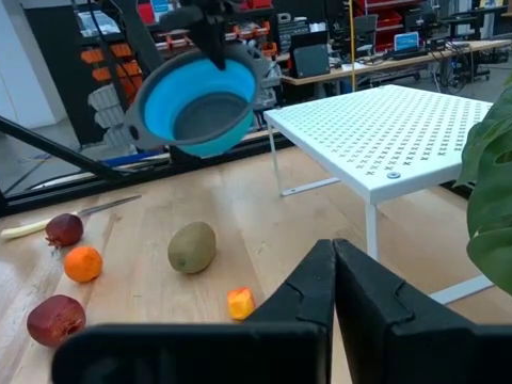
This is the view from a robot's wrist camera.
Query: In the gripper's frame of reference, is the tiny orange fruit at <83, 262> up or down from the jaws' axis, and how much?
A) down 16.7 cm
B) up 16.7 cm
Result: A
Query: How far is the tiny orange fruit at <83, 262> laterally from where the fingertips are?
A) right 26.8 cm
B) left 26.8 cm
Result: B
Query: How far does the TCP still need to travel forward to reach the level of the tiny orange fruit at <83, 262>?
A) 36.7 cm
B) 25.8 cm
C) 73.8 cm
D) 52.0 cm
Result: B
